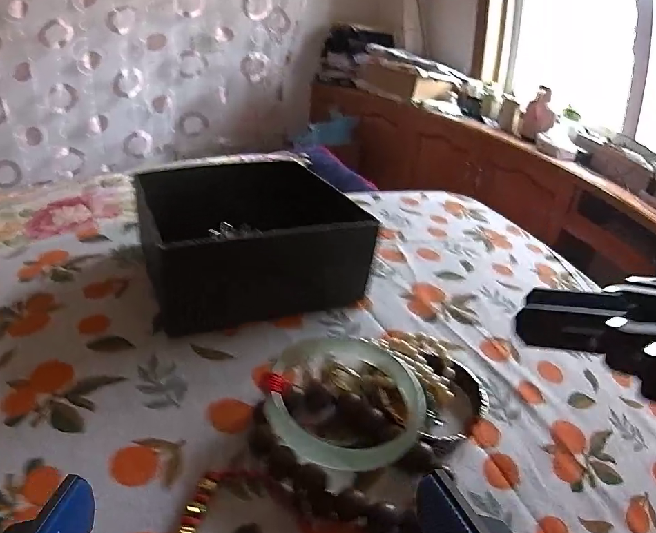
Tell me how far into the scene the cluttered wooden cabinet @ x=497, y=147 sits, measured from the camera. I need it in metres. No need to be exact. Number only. 1.41
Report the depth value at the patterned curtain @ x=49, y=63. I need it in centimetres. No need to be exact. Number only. 145
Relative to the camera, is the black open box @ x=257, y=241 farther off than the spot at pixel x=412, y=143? No.
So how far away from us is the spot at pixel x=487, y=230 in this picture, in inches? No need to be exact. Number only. 17
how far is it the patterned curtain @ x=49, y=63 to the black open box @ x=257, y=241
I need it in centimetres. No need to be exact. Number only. 194
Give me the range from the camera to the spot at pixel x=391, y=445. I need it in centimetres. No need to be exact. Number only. 16
